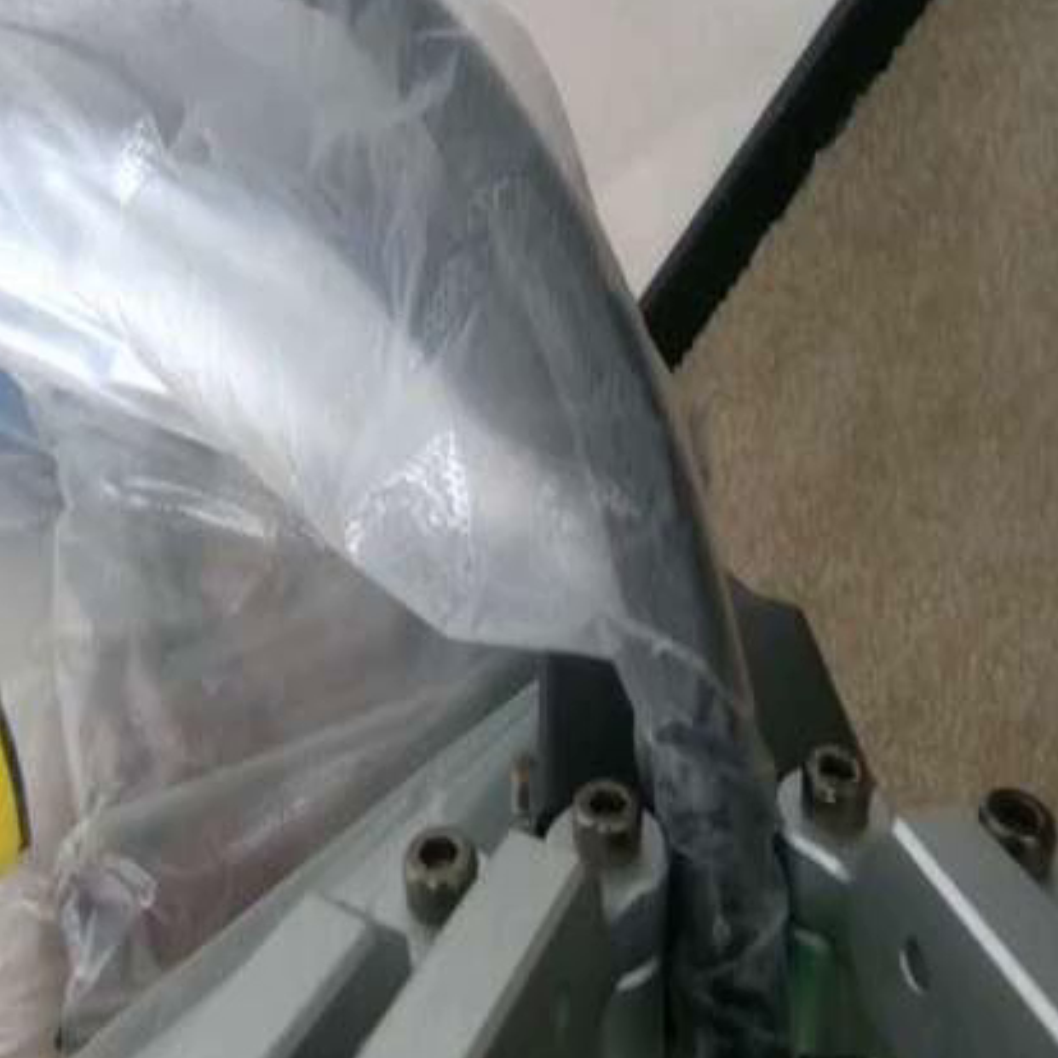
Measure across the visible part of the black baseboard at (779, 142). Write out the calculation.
True size ≈ 4.2 cm
Edge pixels: (756, 126), (810, 164)
Size in pixels = √((810 − 756)² + (164 − 126)²) = 66 px
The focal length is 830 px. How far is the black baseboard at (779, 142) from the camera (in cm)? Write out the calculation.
Depth = focal length × true size / size in pixels = 830 × 4.2 / 66 = 52.8 cm
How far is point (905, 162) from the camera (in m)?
0.477
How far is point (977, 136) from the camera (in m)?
0.450
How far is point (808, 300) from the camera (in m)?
0.502
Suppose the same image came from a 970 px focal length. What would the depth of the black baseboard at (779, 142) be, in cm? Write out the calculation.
Depth = focal length × true size / size in pixels = 970 × 4.2 / 66 = 61.7 cm
